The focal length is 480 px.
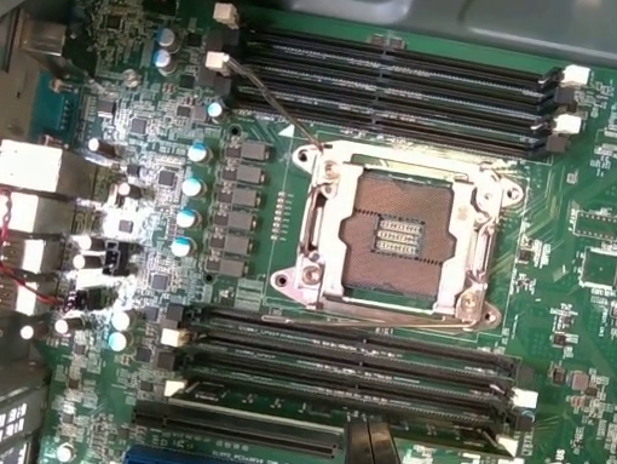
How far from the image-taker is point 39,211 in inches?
7.66

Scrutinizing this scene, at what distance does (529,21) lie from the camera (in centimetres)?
19.2

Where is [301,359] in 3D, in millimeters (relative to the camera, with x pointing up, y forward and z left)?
(-57, 210, 3)

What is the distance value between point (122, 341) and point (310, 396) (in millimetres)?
85

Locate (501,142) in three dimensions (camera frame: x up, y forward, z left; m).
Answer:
(0.039, 0.206, -0.084)

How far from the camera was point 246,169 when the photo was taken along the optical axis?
211 mm

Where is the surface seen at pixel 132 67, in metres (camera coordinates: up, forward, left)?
(0.074, 0.222, 0.079)

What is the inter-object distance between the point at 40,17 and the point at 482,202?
201 millimetres

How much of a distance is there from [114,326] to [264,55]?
136 millimetres

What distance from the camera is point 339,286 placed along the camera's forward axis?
20.5 cm

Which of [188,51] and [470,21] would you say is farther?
[188,51]

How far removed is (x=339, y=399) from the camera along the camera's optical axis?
0.675ft

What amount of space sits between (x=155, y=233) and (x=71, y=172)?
0.136ft

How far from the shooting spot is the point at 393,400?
0.206 m

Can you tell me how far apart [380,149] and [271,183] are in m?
0.051

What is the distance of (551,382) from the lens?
204 millimetres

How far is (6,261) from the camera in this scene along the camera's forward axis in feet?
0.668

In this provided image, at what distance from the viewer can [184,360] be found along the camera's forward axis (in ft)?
0.655

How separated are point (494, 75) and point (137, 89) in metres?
0.160
